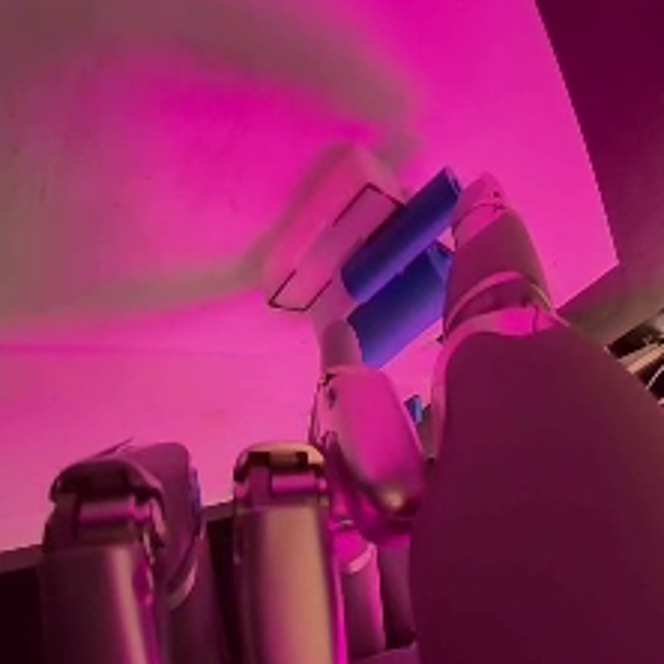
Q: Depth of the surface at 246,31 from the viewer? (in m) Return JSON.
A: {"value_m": 0.089}
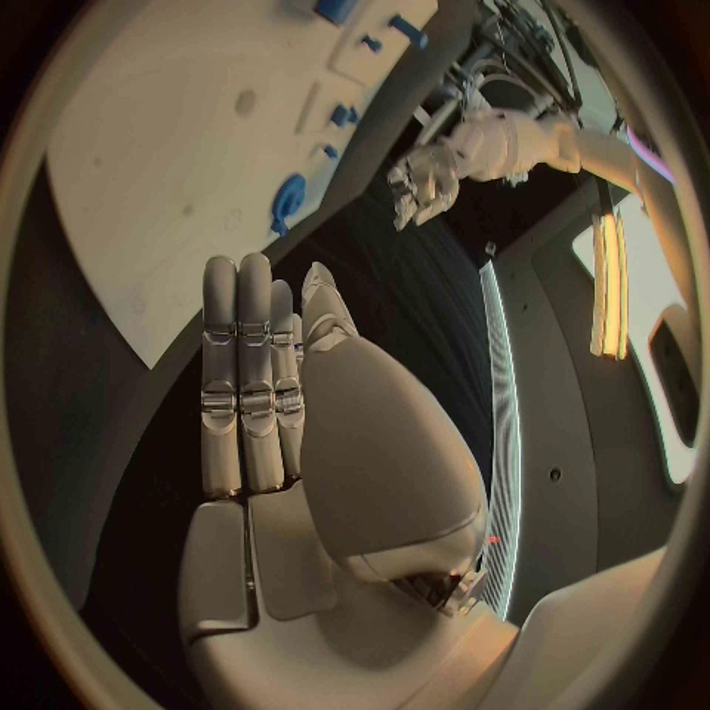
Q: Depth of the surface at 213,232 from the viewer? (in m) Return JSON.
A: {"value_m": 0.164}
